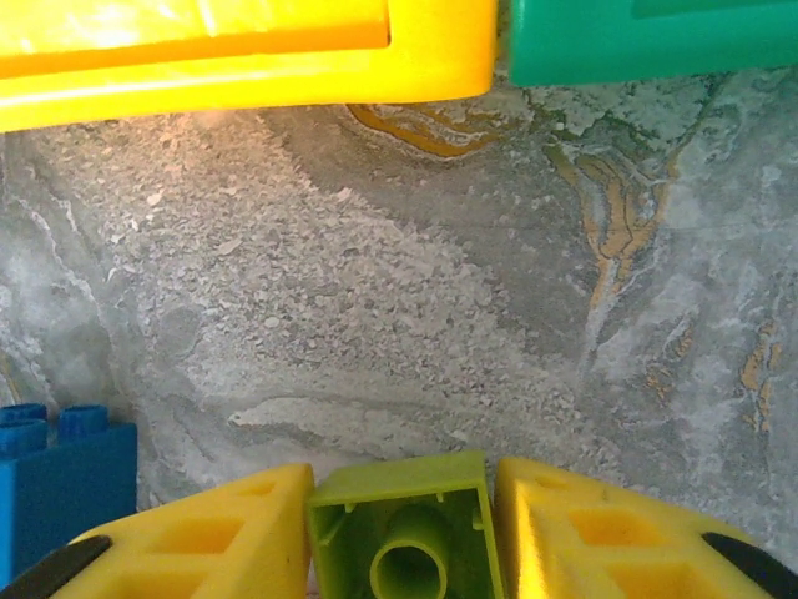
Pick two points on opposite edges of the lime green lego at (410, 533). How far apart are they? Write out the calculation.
Real size ~ 3.1 cm
Edges: (311, 545), (491, 524)
Size in the image = sqrt((491 - 311)**2 + (545 - 524)**2) = 181 px
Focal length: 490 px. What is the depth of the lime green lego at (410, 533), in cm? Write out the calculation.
Depth = focal length * real size / size in the image = 490 * 3.1 / 181 = 8.4 cm
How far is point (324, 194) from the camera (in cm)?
11.0
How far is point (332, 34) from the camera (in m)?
0.072
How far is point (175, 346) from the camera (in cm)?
11.4
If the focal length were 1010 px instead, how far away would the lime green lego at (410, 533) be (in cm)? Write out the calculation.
Depth = focal length * real size / size in the image = 1010 * 3.1 / 181 = 17.3 cm
